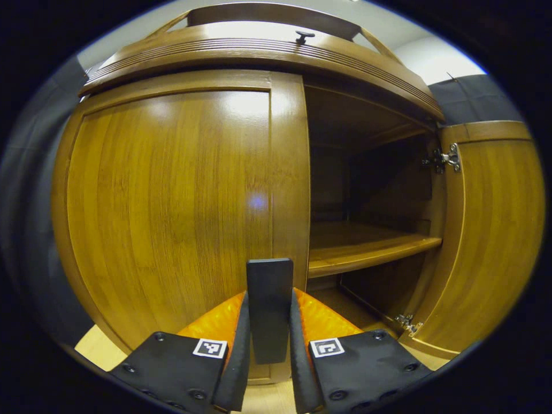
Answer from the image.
<question>what is distance of point x=137, y=292 to the camera
In inches, please. Answer in a sentence.</question>
<answer>That's 4.9 inches.</answer>
<question>What's the range from the camera to the flat black handle at pixel x=269, y=287, in inches? Answer in a sentence.</question>
<answer>I'd estimate 4.6 inches.</answer>
<question>Tell me which of the bare shelf at pixel x=360, y=247 and point x=298, y=223 is more distant from the lens. Answer in a sentence.</question>
<answer>The bare shelf at pixel x=360, y=247 is deeper.</answer>
<question>What is the distance between the bare shelf at pixel x=360, y=247 and the flat black handle at pixel x=269, y=287, measured point to point, in inches? Answer in a sentence.</question>
<answer>It comes to 6.5 inches.</answer>
<question>Which has the larger distance to the camera, point x=216, y=149 or point x=371, y=315? Tell me briefly.</question>
<answer>Point x=371, y=315, I'd say.</answer>
<question>What's the depth of point x=414, y=244 in this frame, in inches? Tell me briefly.</question>
<answer>Roughly 8.7 inches from the viewpoint.</answer>
<question>So how far away from us is point x=185, y=107 in this picture, in inches? Tell me briefly.</question>
<answer>Roughly 4.9 inches from the viewpoint.</answer>
<question>Give me the depth of point x=271, y=200. In inches, please. Tell me briefly.</question>
<answer>5.9 inches.</answer>
